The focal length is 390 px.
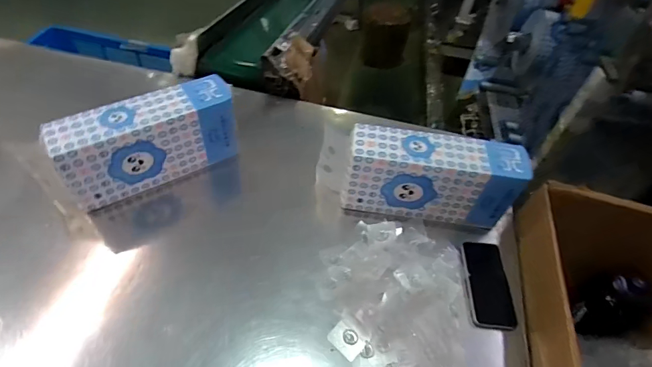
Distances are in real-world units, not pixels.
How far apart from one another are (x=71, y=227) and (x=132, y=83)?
0.494 m

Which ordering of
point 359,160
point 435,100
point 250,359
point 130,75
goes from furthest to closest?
point 435,100 → point 130,75 → point 359,160 → point 250,359

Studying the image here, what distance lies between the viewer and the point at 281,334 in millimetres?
628

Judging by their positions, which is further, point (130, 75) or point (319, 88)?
point (319, 88)

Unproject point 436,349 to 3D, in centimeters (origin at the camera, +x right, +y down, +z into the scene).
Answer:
(17.8, 26.6, 62.3)

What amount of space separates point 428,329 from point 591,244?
1.599ft

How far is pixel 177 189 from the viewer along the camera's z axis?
835mm

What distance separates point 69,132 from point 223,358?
46.7 centimetres

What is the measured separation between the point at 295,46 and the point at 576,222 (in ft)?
2.808

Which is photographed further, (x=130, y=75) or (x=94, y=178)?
(x=130, y=75)

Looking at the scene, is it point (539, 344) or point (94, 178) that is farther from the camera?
point (94, 178)

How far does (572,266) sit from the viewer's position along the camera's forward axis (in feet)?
2.965

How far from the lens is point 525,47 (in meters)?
1.773

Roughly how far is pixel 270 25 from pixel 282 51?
39.9cm

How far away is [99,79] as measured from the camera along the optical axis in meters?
1.076

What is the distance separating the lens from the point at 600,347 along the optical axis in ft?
2.778

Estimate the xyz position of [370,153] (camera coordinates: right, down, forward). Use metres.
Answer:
(0.079, -0.053, 0.690)

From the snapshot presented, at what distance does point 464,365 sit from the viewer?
608 mm

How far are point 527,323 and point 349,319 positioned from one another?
1.030ft

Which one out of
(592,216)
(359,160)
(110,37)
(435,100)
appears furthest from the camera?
(435,100)

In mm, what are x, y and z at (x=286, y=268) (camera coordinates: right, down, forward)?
(-72, 158, 718)

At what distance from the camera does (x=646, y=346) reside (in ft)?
2.709

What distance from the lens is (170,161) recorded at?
2.571 ft
